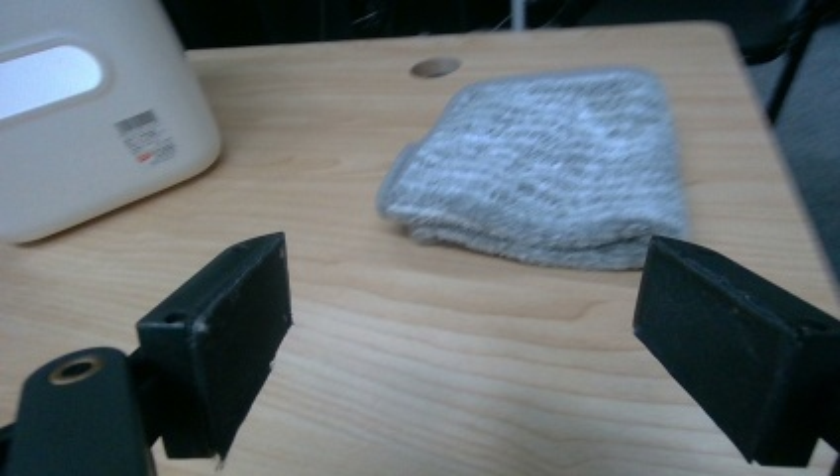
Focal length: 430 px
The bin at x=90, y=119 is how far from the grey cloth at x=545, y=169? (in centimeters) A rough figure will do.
28cm
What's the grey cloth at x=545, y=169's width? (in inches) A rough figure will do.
6in
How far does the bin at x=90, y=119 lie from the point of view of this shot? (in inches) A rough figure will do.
11in
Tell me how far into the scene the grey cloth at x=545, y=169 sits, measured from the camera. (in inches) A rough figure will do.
9in
